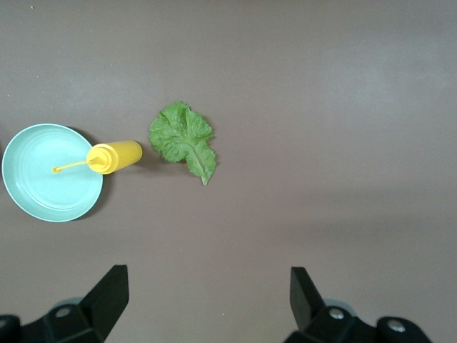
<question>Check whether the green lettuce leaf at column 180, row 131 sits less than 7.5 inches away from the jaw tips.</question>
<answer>no</answer>
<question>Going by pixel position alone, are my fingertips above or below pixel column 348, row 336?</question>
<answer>above</answer>
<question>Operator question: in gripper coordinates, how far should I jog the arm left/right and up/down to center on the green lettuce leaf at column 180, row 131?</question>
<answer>3.3 inches to the left, 3.8 inches up</answer>
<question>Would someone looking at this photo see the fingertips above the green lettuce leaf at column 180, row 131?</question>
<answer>no</answer>
